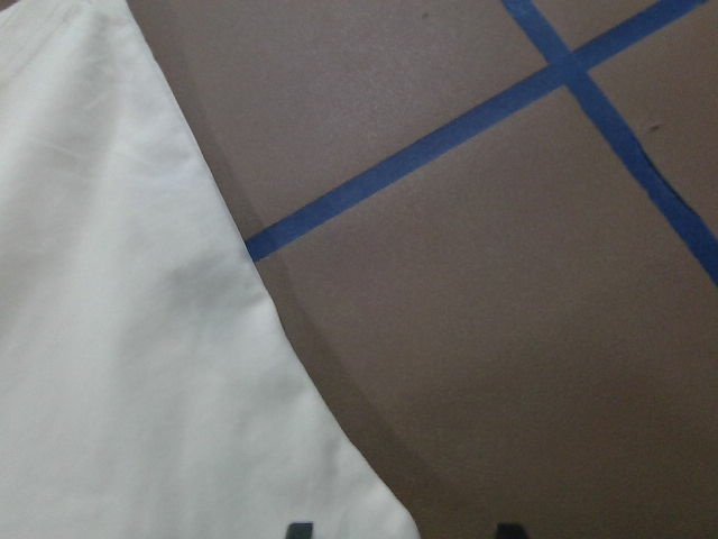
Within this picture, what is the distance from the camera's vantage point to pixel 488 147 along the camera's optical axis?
0.199 m

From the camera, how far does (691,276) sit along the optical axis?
17.8cm

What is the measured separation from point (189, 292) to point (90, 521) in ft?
0.289

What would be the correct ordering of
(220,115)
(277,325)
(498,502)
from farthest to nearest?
(220,115)
(277,325)
(498,502)

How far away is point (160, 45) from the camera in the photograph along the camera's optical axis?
0.762 ft

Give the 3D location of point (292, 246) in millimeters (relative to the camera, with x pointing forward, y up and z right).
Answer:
(202, 8, -27)

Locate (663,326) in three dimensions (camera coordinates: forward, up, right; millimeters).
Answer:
(176, -20, 103)

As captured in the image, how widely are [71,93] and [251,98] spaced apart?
0.085 meters

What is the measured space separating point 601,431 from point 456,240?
0.081 meters

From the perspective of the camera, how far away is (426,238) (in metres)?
0.194

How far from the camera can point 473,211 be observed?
0.194 meters

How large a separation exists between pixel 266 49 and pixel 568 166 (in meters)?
0.134

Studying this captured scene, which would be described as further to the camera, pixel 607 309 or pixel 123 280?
pixel 123 280

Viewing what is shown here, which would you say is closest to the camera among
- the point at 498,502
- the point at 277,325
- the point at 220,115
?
the point at 498,502

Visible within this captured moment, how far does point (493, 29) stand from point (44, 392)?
0.743 feet

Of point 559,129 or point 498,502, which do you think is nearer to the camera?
point 498,502

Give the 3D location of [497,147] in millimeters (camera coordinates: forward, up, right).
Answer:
(198, 46, 52)

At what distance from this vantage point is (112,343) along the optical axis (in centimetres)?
19.7

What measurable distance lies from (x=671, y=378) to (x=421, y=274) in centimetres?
9.0

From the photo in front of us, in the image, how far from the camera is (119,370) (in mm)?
196

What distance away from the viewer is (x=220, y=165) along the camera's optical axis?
215mm

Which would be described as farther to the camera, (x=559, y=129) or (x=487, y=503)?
(x=559, y=129)

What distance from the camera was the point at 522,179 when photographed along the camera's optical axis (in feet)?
0.636
